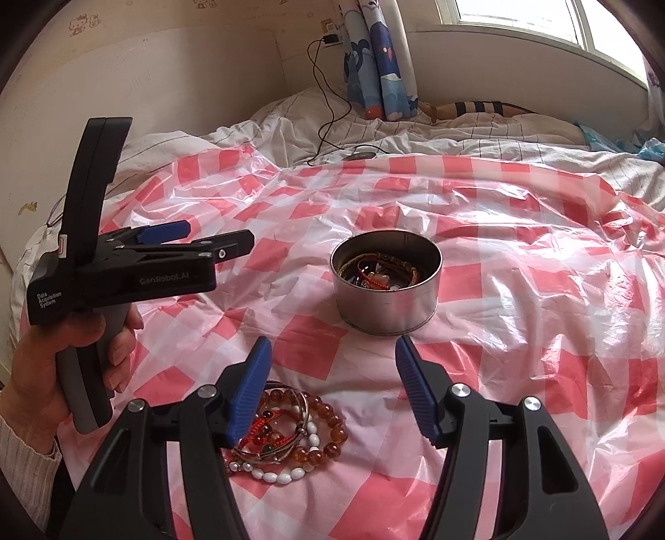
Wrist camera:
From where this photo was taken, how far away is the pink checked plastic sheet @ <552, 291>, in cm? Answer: 16.8
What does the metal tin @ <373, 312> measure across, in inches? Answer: 3.4
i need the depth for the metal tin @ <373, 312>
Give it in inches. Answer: 7.8
